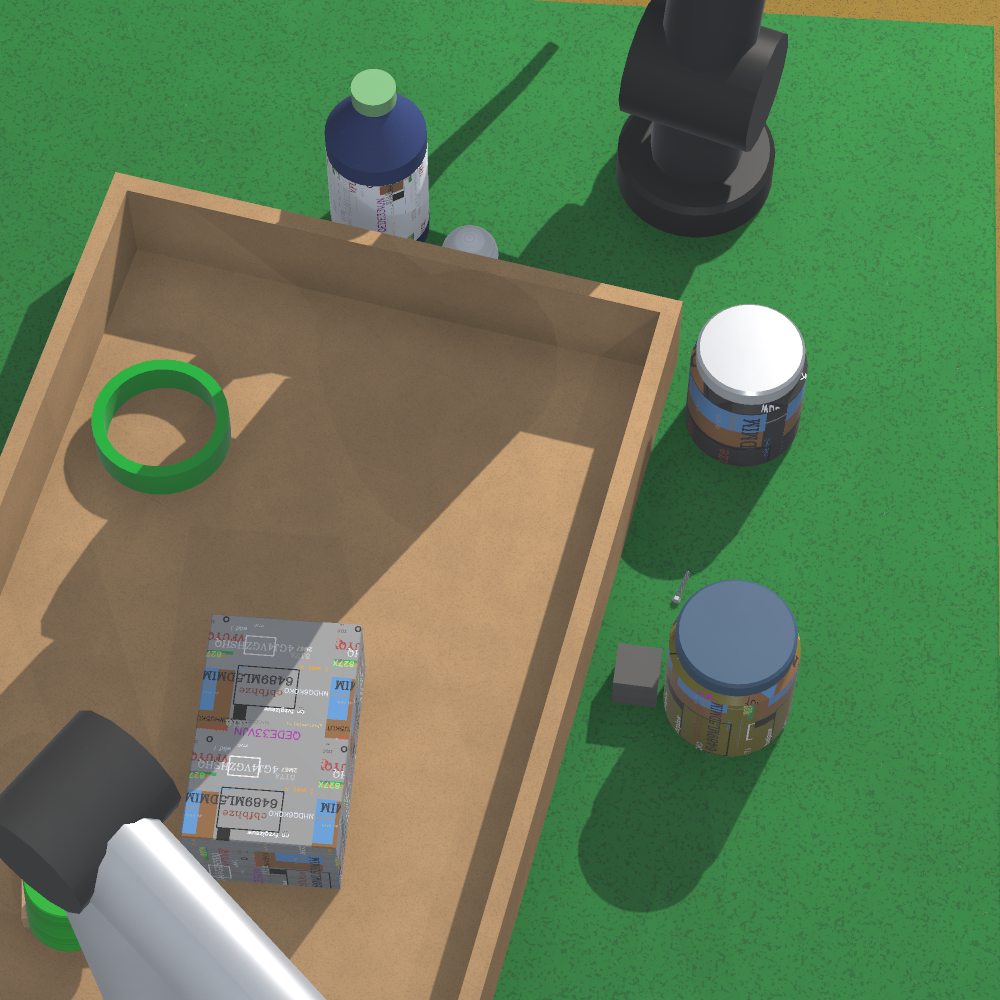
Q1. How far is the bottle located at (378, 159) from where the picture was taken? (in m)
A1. 2.14

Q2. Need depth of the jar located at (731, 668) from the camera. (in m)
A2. 1.98

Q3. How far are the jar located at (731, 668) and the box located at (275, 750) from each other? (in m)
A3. 0.29

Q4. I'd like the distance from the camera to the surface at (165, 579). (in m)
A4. 2.12

